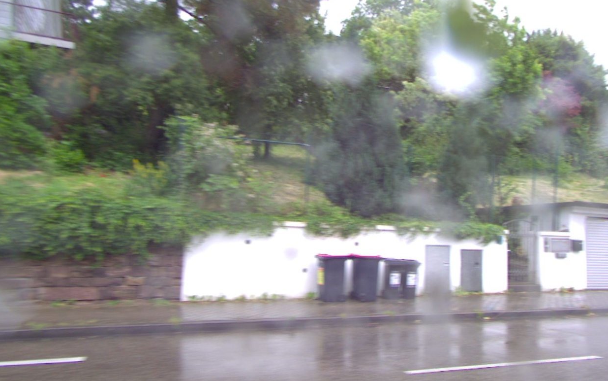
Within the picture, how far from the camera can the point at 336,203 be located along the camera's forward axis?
12.1m

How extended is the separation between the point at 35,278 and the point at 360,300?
6557 mm

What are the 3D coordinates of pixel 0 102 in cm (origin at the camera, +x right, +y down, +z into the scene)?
(-747, -206, 1251)

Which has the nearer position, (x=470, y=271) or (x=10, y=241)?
(x=10, y=241)

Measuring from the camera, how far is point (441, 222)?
1253 centimetres

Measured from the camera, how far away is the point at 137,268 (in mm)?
9919

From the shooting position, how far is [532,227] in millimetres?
13727

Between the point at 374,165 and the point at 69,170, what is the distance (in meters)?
8.07

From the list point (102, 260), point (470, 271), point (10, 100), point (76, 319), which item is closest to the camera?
point (76, 319)

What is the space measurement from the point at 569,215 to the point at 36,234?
13.9 meters

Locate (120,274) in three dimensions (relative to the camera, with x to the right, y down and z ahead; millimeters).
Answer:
(-3704, 1636, 9881)

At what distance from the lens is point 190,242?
10.4 meters

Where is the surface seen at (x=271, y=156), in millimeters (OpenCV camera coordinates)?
(-1688, -1663, 25976)

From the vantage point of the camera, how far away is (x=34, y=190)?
10.3 meters

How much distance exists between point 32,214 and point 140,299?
249cm

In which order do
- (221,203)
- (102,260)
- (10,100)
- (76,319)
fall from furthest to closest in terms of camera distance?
(10,100), (221,203), (102,260), (76,319)

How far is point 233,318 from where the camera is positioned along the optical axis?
415 inches

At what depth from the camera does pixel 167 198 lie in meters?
10.7

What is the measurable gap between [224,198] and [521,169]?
930 inches

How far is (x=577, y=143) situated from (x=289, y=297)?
30323 millimetres

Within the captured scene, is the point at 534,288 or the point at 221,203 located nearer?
the point at 221,203

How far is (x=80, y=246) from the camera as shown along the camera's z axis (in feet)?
31.0
